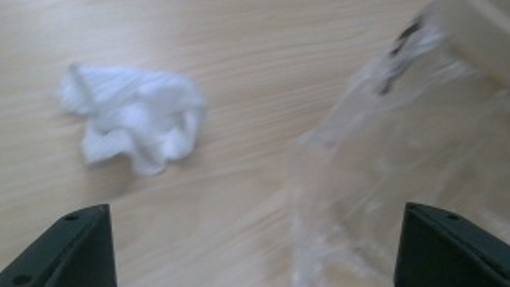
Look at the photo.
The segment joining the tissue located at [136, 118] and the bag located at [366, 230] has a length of 143 millimetres.
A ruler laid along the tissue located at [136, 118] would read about 89 millimetres.
